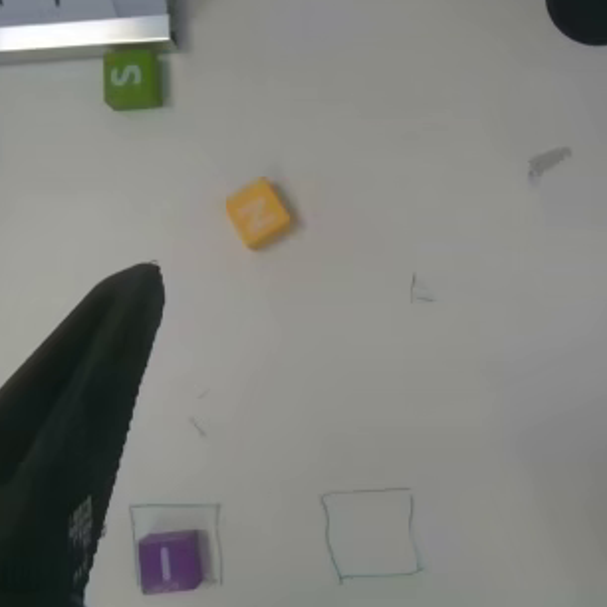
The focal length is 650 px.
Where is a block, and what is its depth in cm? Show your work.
Pixel: (258, 211)
Edges: (244, 189), (273, 239)
Span in the image = sqrt((273 - 244)^2 + (239 - 189)^2) = 58 px
Physical span: about 3.3 cm
Depth = focal length * physical span / span in the image = 650 * 3.3 / 58 = 37.0 cm
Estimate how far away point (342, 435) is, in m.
0.364
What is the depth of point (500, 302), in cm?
36.6
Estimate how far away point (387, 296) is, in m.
0.369
